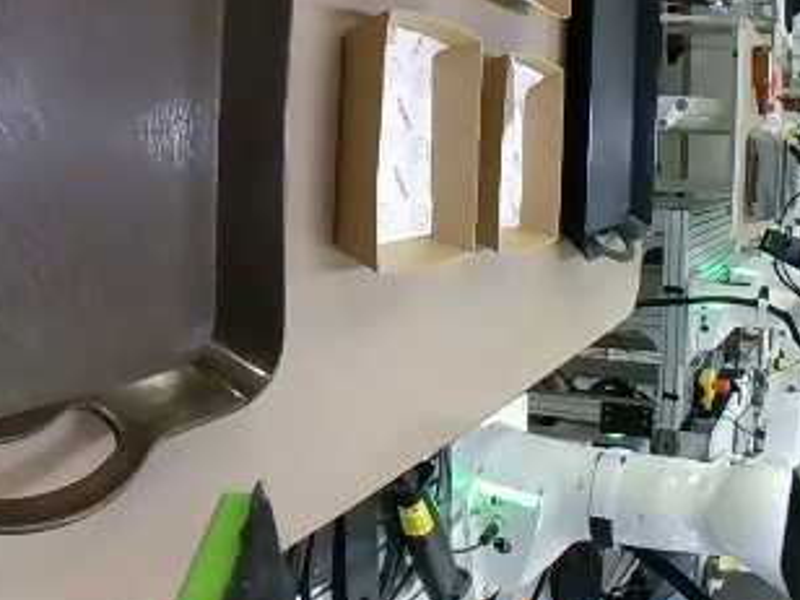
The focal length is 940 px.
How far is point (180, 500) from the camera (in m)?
0.392
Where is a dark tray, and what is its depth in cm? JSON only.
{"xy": [629, 19], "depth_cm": 107.6}
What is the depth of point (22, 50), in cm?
29.9
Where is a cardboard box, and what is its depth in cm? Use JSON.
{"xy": [375, 97], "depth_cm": 49.6}
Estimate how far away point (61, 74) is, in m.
0.318
